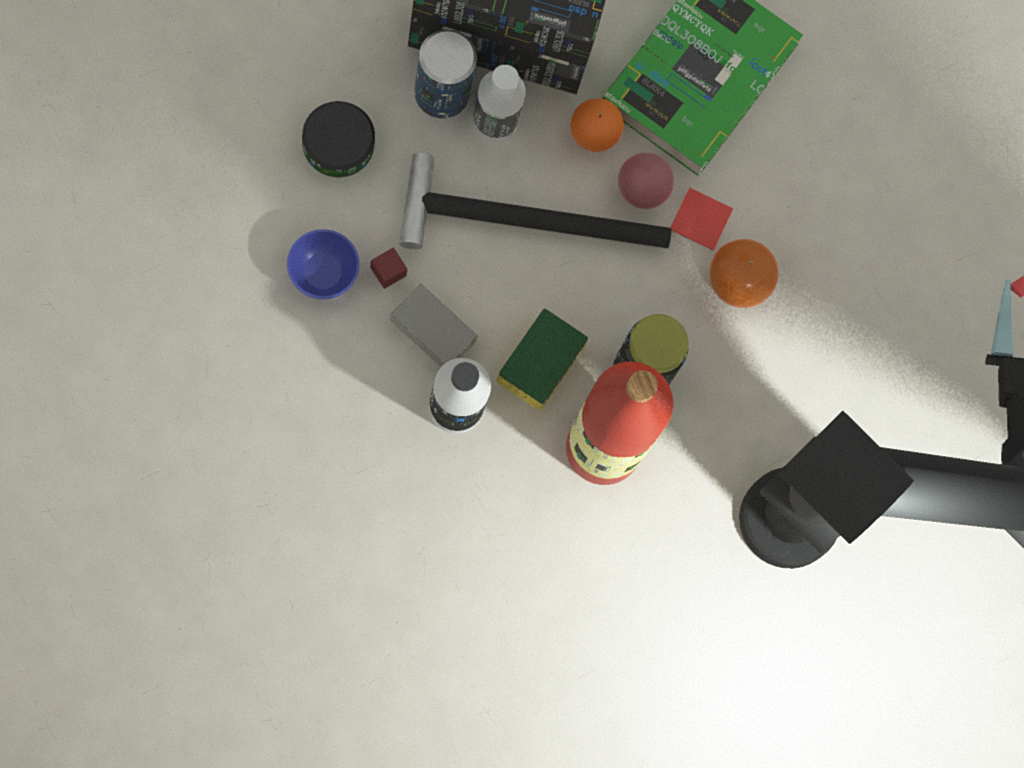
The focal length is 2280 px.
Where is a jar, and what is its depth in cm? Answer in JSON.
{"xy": [656, 345], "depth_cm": 252.6}
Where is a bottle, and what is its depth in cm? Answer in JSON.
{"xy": [459, 395], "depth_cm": 249.8}
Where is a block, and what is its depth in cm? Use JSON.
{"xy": [433, 326], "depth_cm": 261.8}
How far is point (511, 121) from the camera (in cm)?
265.0
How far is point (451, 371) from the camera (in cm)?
250.3
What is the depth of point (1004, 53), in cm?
279.5
